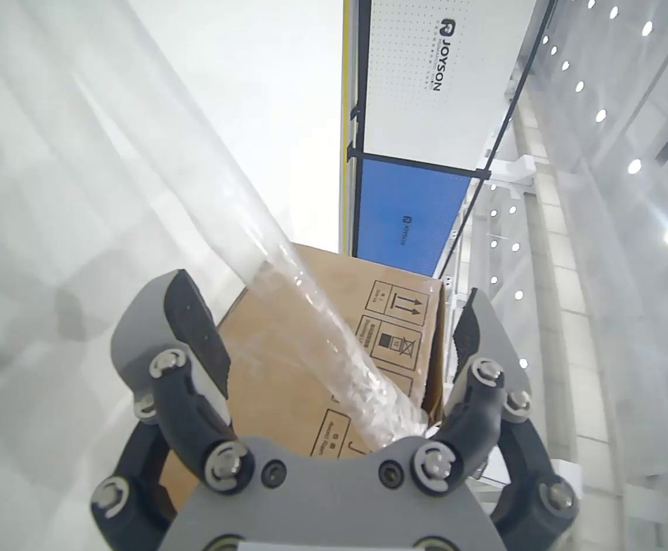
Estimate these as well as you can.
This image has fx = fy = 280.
Q1. So how far away from us is the spot at pixel (x=502, y=10) in this picture, in m? No need to be exact. Tell me briefly.
A1. The depth of the spot at pixel (x=502, y=10) is 1.4 meters.

Q2. What distance separates the spot at pixel (x=154, y=0) from the camera, in m? No need to be exact. Use a full sentence.
A2. The distance between the lens and the spot at pixel (x=154, y=0) is 0.1 meters.

Q3. How far is the spot at pixel (x=372, y=219) from where the picture was taken, in m? No need to be exact. Use a full sentence.
A3. From where the picture was taken, the spot at pixel (x=372, y=219) is about 2.9 meters away.

Q4. How big is the depth gap between the spot at pixel (x=493, y=100) and the spot at pixel (x=105, y=506), in m? No need to be exact. Use a full sentence.
A4. Relative to the spot at pixel (x=105, y=506), the spot at pixel (x=493, y=100) is further back by 1.7 meters.

Q5. camera to the spot at pixel (x=626, y=133) distance pls
Use m. No need to be exact. Use a full sentence.
A5. The z-distance from the camera to the spot at pixel (x=626, y=133) is 4.7 meters.

Q6. distance from the spot at pixel (x=626, y=133) to the spot at pixel (x=493, y=100), in m? No need to be exact. Use a full sentence.
A6. The straight-line distance between the spot at pixel (x=626, y=133) and the spot at pixel (x=493, y=100) is 5.5 meters.

